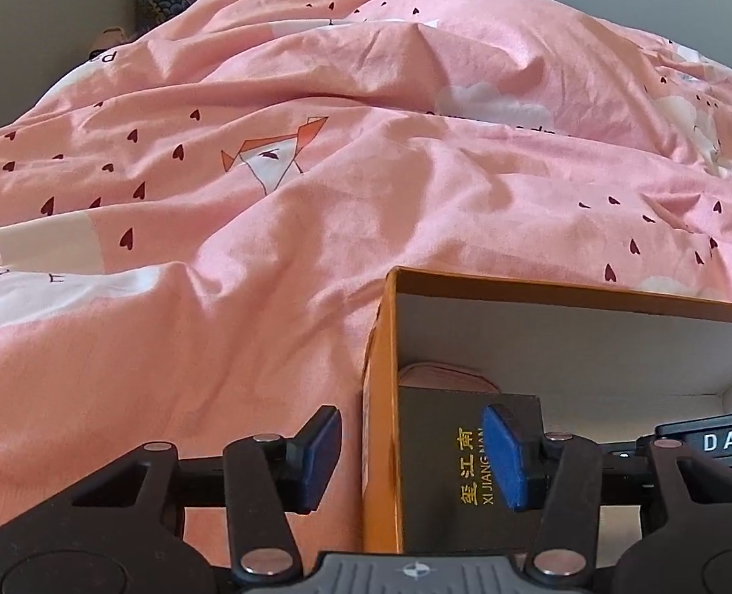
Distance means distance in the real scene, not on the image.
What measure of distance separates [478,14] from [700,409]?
0.499 metres

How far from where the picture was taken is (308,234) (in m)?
0.340

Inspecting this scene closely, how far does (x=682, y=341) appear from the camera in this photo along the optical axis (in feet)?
0.852

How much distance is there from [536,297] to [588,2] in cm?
185.8

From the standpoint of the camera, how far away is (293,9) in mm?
633

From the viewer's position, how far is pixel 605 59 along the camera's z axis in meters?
0.515

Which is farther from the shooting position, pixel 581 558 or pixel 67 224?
pixel 67 224

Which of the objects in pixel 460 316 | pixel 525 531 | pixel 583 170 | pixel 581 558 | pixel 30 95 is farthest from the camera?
pixel 30 95

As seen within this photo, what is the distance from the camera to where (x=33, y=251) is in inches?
10.71

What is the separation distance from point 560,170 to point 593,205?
0.096 metres

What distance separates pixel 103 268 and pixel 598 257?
35.3 cm

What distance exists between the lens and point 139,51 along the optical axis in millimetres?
467

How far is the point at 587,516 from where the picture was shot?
68mm

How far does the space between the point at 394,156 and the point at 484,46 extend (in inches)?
8.71

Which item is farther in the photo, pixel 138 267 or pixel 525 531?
pixel 138 267

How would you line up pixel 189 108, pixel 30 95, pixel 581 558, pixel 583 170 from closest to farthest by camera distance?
1. pixel 581 558
2. pixel 189 108
3. pixel 583 170
4. pixel 30 95

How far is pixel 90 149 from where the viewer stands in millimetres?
360

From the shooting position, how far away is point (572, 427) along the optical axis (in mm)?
304

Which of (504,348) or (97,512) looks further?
(504,348)

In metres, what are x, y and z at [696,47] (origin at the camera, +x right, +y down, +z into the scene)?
(1.316, -1.035, 1.516)

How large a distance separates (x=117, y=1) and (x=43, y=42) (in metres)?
0.417

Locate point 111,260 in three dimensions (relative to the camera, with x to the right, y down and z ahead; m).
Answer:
(-0.173, -0.024, 0.308)

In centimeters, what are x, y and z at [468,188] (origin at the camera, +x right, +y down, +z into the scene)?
(8.4, -9.0, 40.1)
